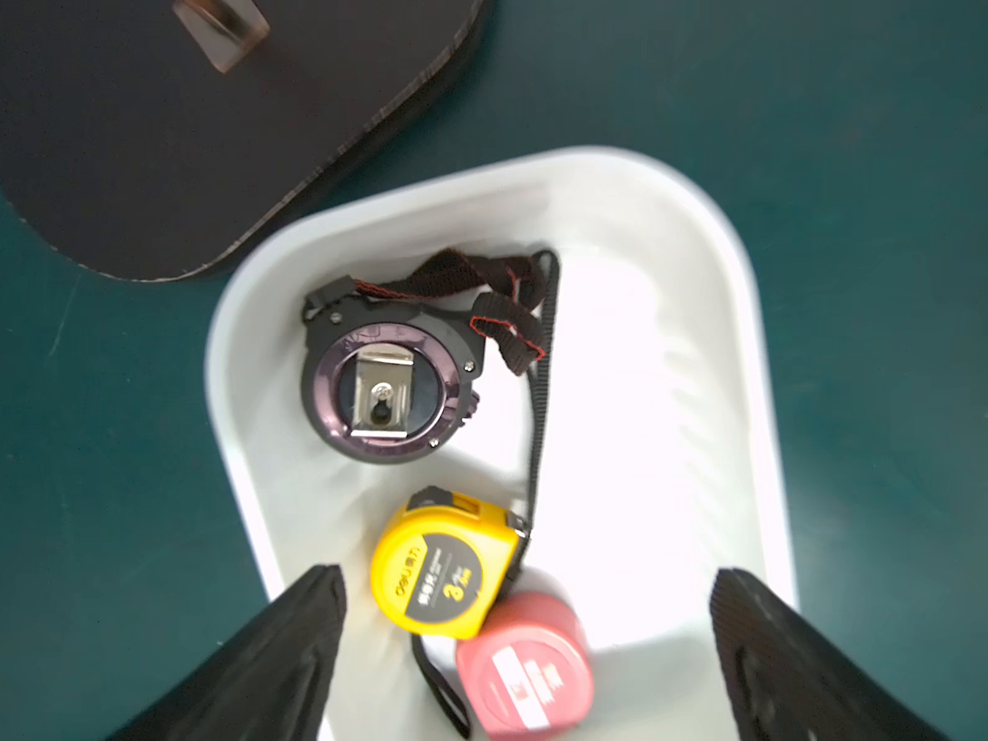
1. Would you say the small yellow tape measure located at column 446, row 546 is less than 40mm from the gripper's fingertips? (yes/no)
No.
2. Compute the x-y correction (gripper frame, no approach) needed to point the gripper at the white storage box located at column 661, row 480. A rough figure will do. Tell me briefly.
Move 60mm right and 43mm down.
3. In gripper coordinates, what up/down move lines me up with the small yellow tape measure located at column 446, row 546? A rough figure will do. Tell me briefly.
The gripper should go 51mm down.
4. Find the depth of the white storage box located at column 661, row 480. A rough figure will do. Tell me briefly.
Roughly 189mm.
